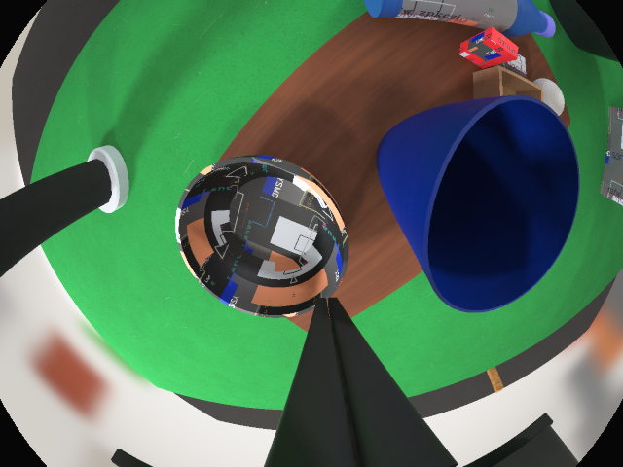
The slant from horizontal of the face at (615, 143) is 90 degrees.
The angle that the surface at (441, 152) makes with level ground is 90 degrees.
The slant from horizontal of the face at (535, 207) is 89 degrees.
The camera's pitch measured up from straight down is 27 degrees.
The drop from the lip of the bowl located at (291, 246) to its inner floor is 2 in.
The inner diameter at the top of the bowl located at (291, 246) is 5 in.
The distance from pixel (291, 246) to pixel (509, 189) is 7 in.
